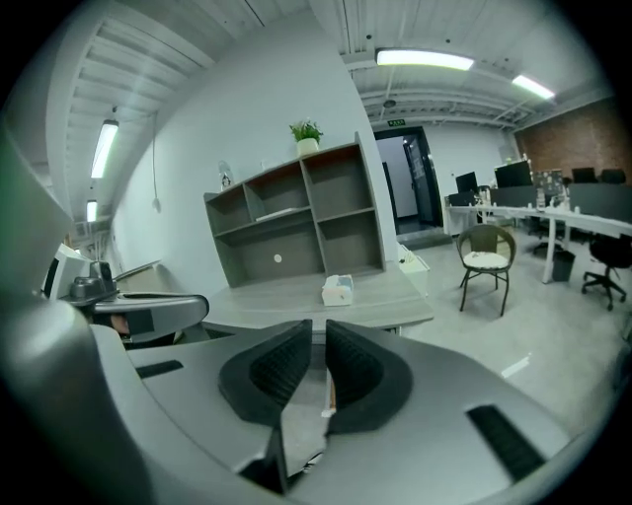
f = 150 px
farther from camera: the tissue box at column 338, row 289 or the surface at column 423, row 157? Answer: Farther: the surface at column 423, row 157
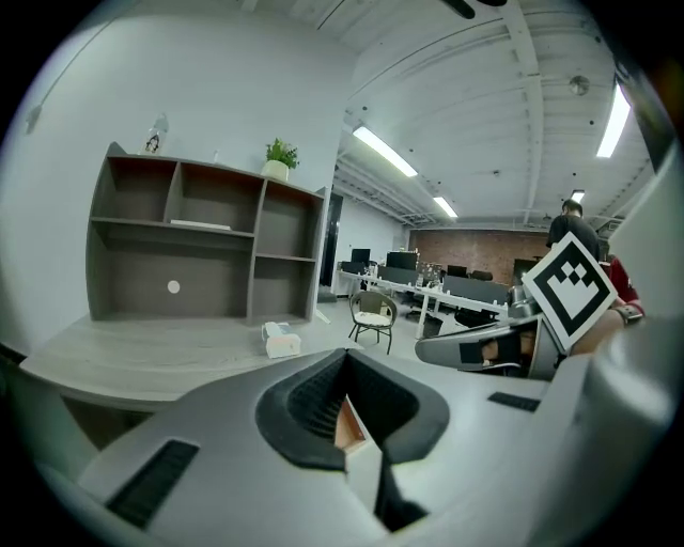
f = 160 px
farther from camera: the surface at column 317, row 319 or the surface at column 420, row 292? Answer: Farther: the surface at column 420, row 292
